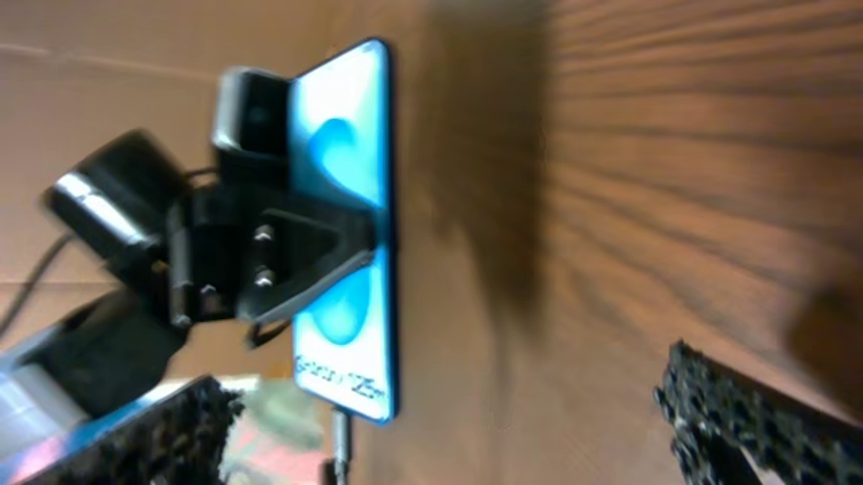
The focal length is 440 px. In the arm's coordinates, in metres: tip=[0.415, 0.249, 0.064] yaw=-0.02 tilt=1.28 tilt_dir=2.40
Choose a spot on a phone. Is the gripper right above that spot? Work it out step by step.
Phone: at (333, 315)
Where the gripper would land: (672, 392)
Offset right in the picture ≈ -0.114 m
Offset up in the picture ≈ 0.027 m
Picture right, in the arm's axes = (cos(yaw), sin(yaw)) = (cos(-0.02), sin(-0.02)) = (1.000, -0.020)
Picture up, in the arm's axes = (-sin(yaw), cos(yaw)) = (0.020, 1.000)
Move = offset right × picture right + offset up × picture up = -0.114 × (1.000, -0.020) + 0.027 × (0.020, 1.000) = (-0.113, 0.029) m
New position = tip + move = (0.415, 0.249) + (-0.113, 0.029) = (0.302, 0.278) m
Distance to move = √((-0.113)² + 0.029²) = 0.117 m
Lined up (within 0.02 m)? 0.117 ≥ 0.02, so no
